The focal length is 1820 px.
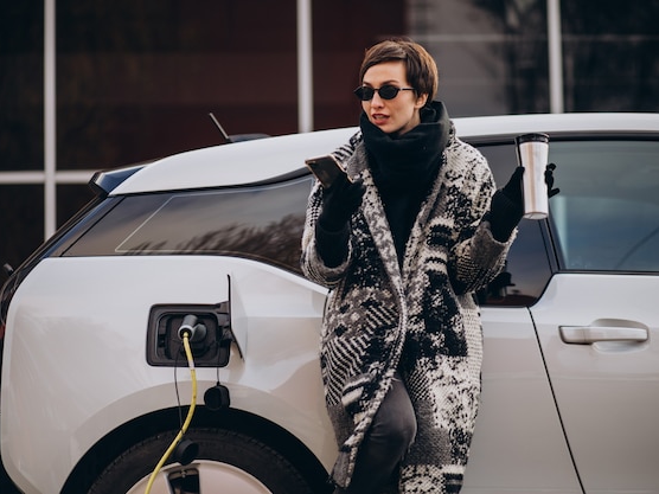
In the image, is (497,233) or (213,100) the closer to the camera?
(497,233)

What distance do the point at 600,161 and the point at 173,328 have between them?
146 cm

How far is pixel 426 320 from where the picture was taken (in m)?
4.77

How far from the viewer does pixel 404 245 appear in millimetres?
4907

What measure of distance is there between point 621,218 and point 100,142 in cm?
819

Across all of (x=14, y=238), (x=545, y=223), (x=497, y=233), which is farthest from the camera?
(x=14, y=238)

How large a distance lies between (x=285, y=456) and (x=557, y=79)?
8.77m

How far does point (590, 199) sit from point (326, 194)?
1439mm

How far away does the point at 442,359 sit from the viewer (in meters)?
4.74

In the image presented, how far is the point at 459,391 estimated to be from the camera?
4.74 m

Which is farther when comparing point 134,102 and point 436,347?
point 134,102

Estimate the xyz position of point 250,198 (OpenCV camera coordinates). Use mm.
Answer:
(-244, -151, 5656)

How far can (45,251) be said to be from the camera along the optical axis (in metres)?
5.70

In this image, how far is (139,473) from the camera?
5.24 m

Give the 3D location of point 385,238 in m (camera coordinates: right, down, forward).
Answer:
(0.15, -0.02, 4.77)

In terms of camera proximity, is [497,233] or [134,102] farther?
[134,102]

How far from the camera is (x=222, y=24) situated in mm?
13389

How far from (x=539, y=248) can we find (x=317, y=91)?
8085 millimetres

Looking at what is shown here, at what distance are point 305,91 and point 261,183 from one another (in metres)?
7.79

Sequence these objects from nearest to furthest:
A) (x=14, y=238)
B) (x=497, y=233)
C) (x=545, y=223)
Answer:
(x=497, y=233), (x=545, y=223), (x=14, y=238)

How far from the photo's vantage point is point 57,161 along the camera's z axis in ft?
43.5

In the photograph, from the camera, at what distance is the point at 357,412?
466 centimetres

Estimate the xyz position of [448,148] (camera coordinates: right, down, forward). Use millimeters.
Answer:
(326, -269, 4993)
